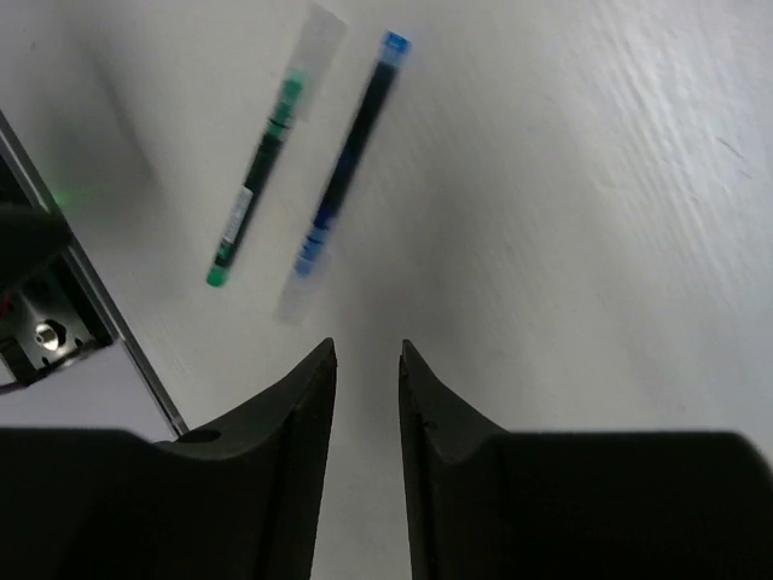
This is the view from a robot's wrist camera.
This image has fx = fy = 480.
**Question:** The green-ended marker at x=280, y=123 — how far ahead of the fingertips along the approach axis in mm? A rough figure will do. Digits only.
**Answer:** 108

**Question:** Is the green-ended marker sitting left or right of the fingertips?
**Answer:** left

